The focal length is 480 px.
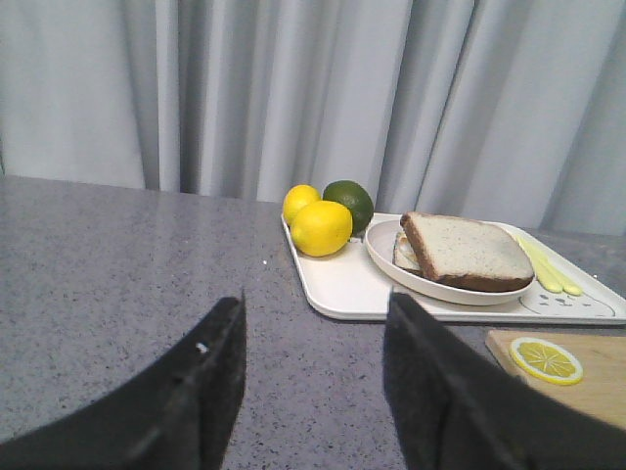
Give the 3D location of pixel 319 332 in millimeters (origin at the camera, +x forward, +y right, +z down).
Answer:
(433, 5, 105)

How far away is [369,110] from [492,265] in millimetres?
280

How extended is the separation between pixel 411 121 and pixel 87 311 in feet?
1.641

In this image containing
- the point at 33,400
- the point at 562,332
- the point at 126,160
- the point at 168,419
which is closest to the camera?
the point at 168,419

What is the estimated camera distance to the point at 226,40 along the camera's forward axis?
0.625m

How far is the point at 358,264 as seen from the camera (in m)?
0.571

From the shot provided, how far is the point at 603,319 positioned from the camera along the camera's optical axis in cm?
53.2

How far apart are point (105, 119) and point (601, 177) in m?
0.762

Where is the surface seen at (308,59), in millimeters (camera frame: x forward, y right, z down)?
(659, -7, -212)

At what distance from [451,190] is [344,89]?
0.236 meters

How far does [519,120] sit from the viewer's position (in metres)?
0.739

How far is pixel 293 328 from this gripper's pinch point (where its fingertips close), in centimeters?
32.3

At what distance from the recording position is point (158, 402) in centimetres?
6.8

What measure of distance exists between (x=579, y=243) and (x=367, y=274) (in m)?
0.428

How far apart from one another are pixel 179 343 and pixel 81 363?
31.4cm

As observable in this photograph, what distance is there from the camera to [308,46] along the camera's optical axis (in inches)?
25.60

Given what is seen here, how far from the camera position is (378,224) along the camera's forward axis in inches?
24.43

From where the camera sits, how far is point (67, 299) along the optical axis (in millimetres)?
423

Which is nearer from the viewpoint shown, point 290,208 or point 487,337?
point 487,337

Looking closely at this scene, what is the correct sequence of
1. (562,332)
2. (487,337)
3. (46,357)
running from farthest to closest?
(562,332), (487,337), (46,357)

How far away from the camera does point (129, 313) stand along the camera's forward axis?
0.417 meters

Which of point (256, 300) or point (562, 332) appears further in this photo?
point (562, 332)

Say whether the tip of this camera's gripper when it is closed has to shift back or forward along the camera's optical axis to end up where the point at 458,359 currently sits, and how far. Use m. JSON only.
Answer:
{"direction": "back", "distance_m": 0.035}

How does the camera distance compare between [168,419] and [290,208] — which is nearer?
[168,419]

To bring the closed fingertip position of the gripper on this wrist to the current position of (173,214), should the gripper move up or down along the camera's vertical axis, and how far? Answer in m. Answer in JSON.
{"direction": "up", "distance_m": 0.033}

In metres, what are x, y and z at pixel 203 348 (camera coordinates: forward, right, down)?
(0.086, -0.019, 0.024)

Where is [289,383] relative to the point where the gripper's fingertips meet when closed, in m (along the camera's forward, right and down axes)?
(0.249, -0.018, 0.094)
